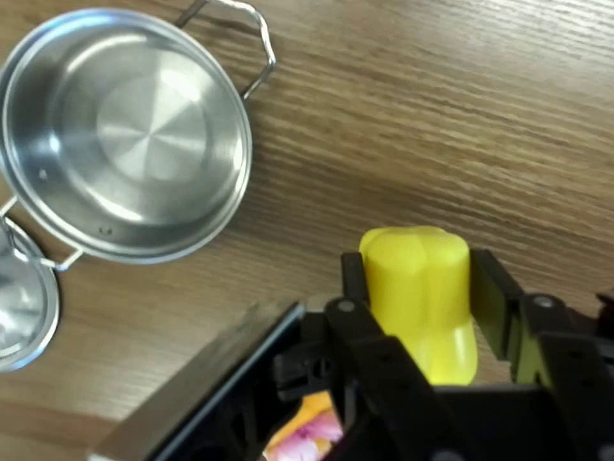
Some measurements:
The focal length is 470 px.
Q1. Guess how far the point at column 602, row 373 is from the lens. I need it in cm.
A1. 9 cm from the camera.

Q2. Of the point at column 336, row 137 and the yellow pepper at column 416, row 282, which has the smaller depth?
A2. The yellow pepper at column 416, row 282 is in front.

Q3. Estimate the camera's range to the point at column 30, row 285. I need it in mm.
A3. Around 255 mm.

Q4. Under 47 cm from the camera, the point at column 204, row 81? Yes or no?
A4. yes

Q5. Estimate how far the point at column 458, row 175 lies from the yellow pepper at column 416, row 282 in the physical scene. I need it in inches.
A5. 3 in

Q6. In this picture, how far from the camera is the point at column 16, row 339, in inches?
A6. Depth: 10 in.

